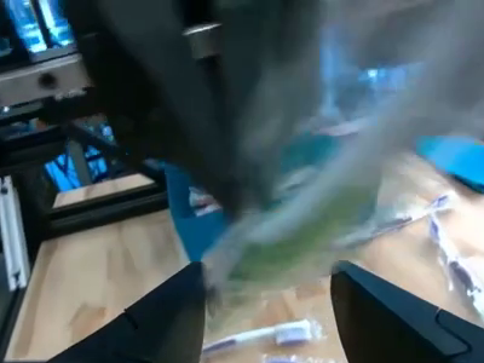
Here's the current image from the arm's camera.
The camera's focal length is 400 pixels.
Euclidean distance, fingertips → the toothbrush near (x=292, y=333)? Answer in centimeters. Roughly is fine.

25 centimeters

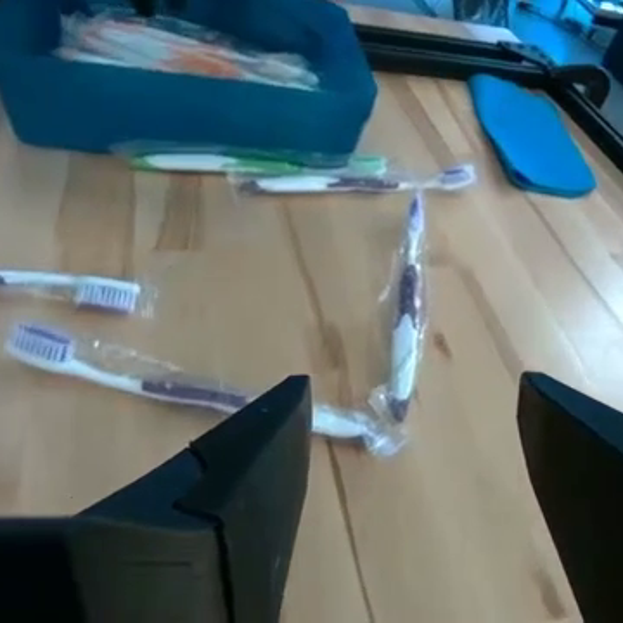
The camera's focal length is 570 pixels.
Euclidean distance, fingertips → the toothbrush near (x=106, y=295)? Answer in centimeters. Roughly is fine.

24 centimeters

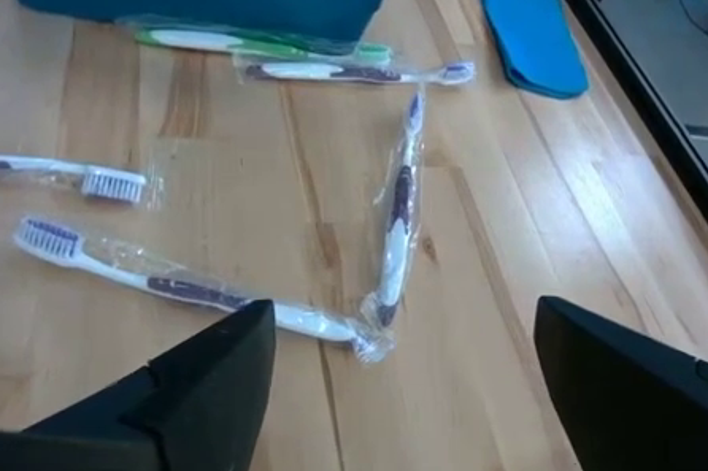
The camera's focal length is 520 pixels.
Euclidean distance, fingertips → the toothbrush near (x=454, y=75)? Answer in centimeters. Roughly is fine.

35 centimeters

